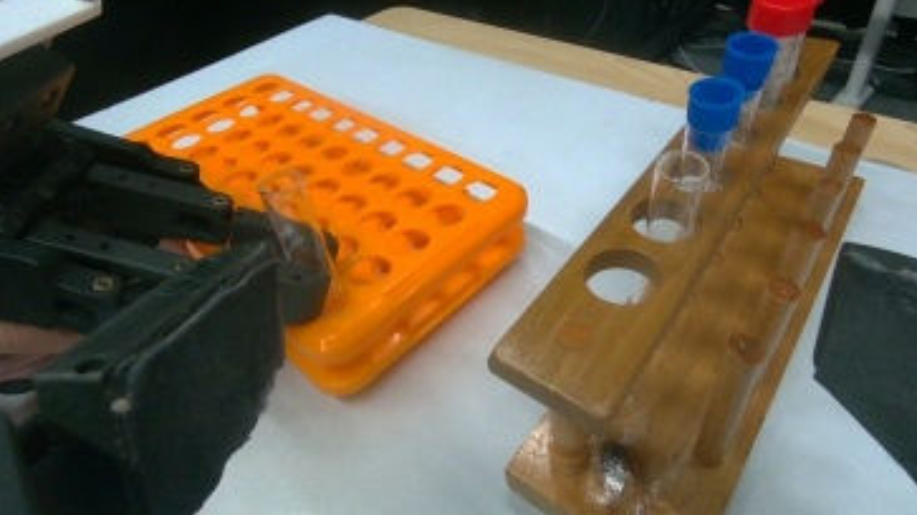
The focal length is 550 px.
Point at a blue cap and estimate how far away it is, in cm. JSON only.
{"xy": [751, 46], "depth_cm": 18.4}
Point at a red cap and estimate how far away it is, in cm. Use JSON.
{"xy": [784, 3], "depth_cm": 19.0}
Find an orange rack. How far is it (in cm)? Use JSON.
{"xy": [420, 213], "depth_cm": 25.2}
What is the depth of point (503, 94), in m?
0.432
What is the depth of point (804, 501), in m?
0.188
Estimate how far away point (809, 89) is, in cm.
23.1
